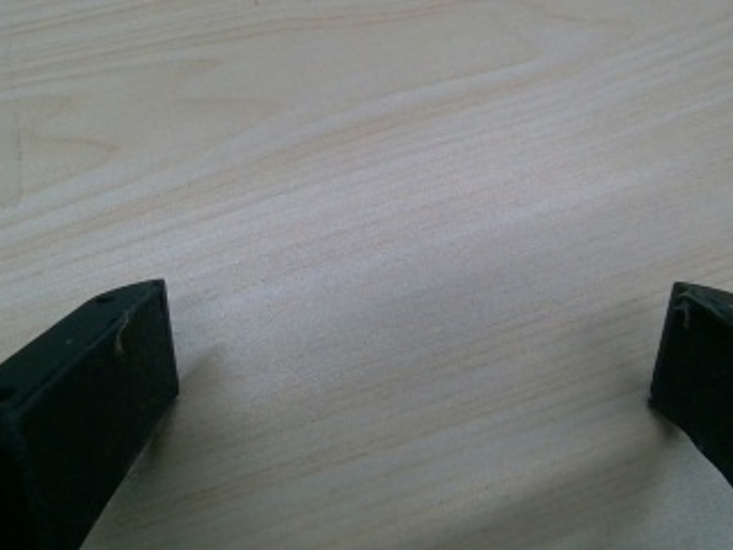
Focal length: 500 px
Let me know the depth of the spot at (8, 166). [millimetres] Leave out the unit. 125
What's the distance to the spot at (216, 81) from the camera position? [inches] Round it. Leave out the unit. 5
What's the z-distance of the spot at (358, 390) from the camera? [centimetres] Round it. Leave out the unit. 10
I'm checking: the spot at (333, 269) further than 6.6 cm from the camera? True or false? True
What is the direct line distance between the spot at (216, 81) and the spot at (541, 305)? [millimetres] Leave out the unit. 104
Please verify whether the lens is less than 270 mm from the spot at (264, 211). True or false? True
